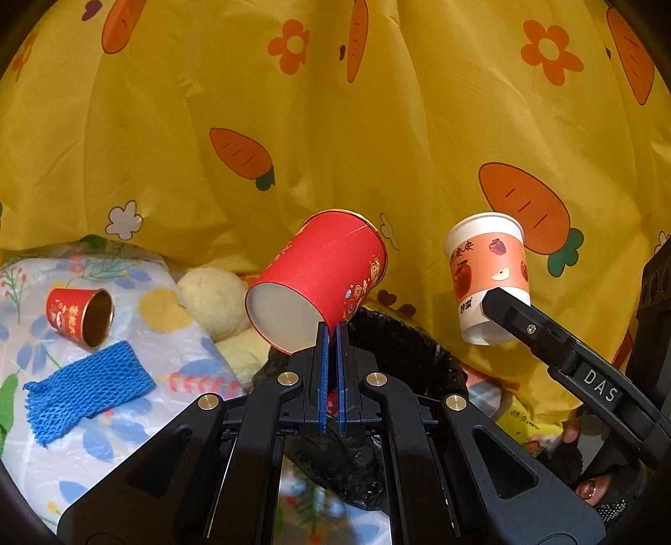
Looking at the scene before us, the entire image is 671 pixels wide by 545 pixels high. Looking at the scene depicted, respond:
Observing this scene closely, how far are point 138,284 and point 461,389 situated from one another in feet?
1.47

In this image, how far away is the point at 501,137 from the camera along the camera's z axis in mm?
204

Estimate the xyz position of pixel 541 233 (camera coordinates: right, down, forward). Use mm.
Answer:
(243, -38, 220)

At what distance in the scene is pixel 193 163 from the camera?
1.255 feet

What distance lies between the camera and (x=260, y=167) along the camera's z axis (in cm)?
43.1

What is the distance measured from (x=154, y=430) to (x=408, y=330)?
0.34m

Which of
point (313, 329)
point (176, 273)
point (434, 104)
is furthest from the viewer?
point (176, 273)

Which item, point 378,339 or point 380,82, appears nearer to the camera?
point 380,82

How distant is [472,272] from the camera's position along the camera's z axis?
0.508ft

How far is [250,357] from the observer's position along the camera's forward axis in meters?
0.36

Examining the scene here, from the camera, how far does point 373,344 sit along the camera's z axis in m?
0.37

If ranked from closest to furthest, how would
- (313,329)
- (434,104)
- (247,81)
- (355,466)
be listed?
(313,329) < (355,466) < (434,104) < (247,81)

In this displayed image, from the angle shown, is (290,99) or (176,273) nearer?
(290,99)

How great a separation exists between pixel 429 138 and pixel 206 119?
14.03 inches

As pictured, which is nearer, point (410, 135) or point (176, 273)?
point (410, 135)

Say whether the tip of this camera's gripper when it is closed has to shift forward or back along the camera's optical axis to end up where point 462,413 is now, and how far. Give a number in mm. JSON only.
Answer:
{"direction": "back", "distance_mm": 72}

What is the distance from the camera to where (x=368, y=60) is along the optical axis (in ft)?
0.80

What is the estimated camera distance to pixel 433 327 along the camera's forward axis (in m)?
0.41

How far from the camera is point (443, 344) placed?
40.9 cm

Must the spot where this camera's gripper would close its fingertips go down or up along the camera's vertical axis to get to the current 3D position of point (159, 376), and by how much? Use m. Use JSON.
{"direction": "down", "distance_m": 0.086}

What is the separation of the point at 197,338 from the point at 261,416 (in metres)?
0.28

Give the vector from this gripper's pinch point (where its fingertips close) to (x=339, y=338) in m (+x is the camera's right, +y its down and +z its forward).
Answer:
(0.003, -0.004, -0.024)

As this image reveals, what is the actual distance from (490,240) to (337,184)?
0.32 metres

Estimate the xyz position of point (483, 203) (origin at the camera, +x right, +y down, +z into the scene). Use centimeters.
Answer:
(18.1, -7.5, 26.0)

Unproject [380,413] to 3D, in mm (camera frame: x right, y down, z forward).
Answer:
(15, 44, 67)

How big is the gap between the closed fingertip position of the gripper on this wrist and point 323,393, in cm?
5.6

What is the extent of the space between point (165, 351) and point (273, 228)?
0.32m
